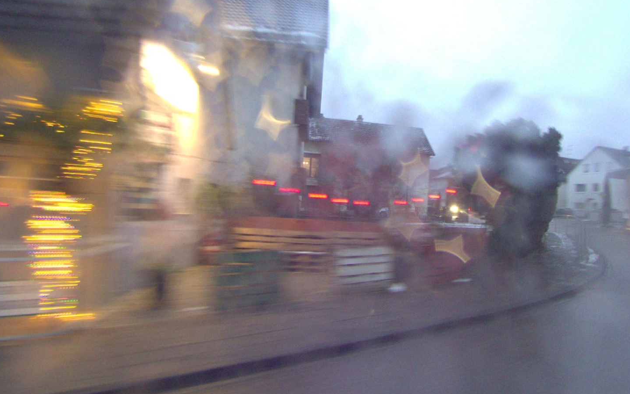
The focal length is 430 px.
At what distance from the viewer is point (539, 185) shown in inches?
416

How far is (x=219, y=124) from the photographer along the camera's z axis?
39.4 ft

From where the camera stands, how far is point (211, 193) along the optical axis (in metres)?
10.0

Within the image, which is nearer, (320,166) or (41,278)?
(41,278)

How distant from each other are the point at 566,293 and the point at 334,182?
9025 millimetres

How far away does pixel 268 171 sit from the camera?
18.2 meters

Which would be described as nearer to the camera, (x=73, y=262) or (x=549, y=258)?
(x=73, y=262)

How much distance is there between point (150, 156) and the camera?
237 inches

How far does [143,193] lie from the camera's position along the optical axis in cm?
735

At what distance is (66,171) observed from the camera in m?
5.63

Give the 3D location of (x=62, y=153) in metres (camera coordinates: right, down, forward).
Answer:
(-3.04, -0.50, 5.52)

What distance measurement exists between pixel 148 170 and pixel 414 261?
5609mm

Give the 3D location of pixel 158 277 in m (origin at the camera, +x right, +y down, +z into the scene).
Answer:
(-2.22, 1.11, 6.33)

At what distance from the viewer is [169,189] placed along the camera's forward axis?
27.8ft

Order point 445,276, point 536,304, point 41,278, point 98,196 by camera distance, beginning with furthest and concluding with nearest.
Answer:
1. point 445,276
2. point 536,304
3. point 98,196
4. point 41,278

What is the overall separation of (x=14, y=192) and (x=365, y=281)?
5.65 meters

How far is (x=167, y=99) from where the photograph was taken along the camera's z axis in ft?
27.0

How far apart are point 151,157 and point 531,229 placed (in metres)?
10.6

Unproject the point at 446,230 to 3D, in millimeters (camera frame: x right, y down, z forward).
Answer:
(3026, 732, 9656)

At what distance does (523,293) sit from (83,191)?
24.9 feet

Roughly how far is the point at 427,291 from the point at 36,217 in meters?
6.09

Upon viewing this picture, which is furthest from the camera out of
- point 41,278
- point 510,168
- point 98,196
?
point 510,168

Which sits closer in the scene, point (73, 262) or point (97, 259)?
point (73, 262)
